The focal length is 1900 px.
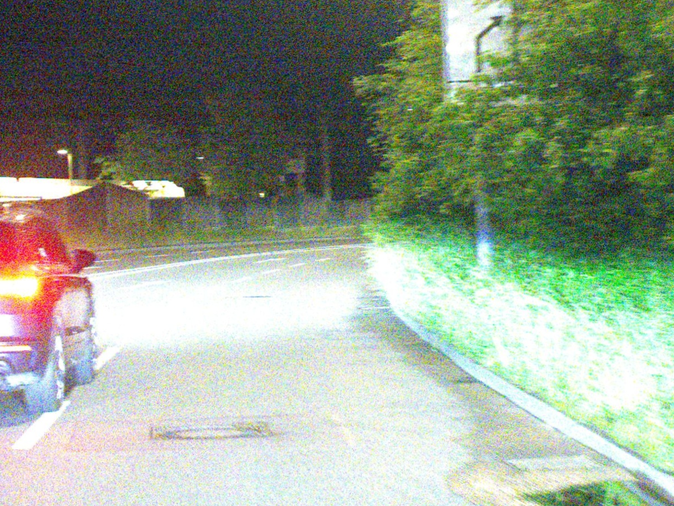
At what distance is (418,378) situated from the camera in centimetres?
1695

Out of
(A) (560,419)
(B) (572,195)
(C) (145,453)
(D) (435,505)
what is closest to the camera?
(D) (435,505)

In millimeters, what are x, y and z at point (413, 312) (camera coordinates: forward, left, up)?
(27239, -1104, -850)

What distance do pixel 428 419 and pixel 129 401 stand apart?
2.83m

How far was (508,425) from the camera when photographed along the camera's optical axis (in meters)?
13.2

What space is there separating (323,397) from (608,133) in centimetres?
393

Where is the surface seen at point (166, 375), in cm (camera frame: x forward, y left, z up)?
(1755, 157, -112)

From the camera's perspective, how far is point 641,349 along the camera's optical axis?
44.6 ft

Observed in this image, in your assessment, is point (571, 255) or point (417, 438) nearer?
point (417, 438)

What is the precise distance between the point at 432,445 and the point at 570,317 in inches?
144

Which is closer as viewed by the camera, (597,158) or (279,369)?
(597,158)

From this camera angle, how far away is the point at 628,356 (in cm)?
1355

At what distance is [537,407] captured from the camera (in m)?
13.8

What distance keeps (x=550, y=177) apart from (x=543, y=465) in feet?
24.1

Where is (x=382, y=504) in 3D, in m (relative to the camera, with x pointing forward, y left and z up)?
(9.93, -0.24, -1.30)

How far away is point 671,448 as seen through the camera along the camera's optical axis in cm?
1001

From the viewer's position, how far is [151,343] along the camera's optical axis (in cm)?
2156

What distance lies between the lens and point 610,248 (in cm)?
1693

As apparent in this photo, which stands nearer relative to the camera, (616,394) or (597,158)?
(616,394)

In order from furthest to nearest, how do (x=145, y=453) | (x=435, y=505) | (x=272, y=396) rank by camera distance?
1. (x=272, y=396)
2. (x=145, y=453)
3. (x=435, y=505)

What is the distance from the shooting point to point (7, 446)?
40.7 ft

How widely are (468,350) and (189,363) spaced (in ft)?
9.10

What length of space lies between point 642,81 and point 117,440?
7.23 m
